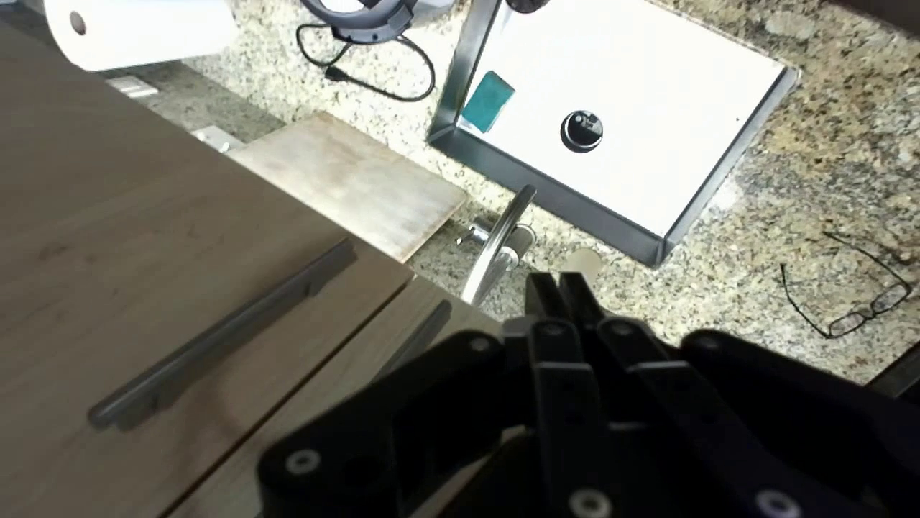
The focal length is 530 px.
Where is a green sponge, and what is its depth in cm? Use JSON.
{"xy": [493, 92], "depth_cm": 108.4}
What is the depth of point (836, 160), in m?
0.794
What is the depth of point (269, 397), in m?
0.323
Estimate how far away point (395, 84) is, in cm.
103.1
